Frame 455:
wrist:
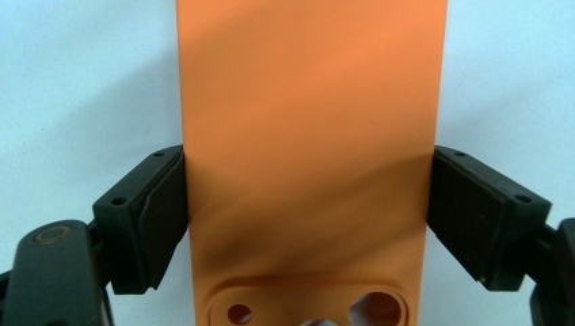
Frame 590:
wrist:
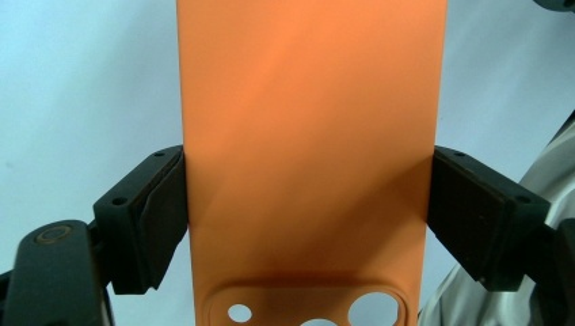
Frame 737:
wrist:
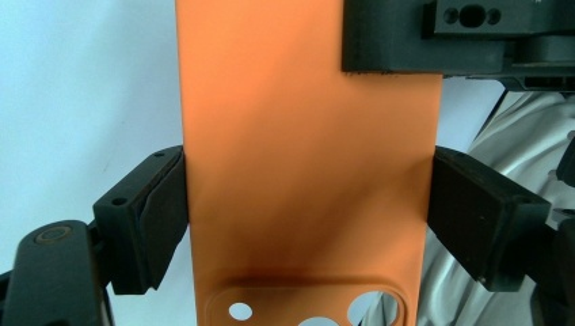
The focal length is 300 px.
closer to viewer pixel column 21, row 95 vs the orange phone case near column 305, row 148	The orange phone case near column 305, row 148
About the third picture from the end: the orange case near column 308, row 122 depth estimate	81 millimetres
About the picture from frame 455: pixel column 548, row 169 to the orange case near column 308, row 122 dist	90 millimetres
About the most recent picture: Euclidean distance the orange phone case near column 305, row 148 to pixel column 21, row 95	137 millimetres
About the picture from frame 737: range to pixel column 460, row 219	72 millimetres
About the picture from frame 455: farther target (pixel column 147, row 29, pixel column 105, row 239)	Pixel column 147, row 29
